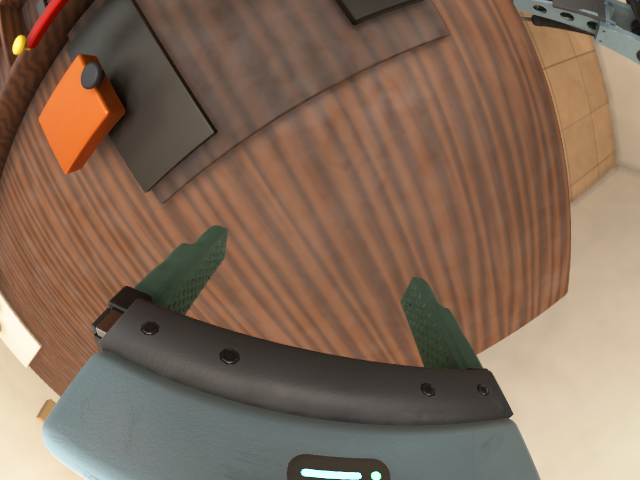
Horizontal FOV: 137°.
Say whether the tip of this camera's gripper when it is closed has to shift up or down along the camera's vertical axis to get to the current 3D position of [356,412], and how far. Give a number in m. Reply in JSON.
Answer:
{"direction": "down", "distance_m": 0.021}

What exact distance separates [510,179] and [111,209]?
1.572ft

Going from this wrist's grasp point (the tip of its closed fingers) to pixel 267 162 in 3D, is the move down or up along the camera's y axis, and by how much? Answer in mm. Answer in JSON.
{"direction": "up", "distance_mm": 90}

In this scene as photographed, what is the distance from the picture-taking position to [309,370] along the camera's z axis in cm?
5.7

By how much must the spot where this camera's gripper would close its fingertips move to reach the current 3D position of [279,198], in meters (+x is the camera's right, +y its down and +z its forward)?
(-0.040, -0.057, 0.107)

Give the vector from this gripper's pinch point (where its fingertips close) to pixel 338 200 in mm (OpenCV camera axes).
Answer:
(19, -55, 110)

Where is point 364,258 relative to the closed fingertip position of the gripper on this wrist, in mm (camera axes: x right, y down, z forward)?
(49, 4, 139)

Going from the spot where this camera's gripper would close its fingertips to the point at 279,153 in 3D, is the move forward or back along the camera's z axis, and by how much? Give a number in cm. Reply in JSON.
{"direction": "forward", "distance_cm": 8.8}

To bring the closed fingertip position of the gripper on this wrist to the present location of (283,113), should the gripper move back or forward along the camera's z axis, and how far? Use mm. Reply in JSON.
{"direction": "forward", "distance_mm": 62}

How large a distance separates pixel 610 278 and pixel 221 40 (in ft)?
4.437

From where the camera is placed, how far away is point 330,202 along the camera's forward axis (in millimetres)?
262

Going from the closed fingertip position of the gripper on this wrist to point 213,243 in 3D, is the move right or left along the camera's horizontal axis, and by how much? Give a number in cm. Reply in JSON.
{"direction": "left", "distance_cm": 5.2}

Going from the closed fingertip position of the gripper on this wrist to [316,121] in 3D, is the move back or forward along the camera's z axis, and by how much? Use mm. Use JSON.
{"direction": "forward", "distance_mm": 76}

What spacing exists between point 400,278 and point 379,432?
0.272m

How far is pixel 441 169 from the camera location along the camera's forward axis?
24.8cm

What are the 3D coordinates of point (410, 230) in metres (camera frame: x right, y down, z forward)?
(0.098, -0.010, 0.277)

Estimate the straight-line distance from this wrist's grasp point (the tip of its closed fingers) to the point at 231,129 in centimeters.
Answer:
15.5

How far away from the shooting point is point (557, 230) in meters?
0.281

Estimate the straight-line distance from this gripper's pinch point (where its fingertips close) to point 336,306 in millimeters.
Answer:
180

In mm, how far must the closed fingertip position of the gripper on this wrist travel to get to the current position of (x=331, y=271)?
147
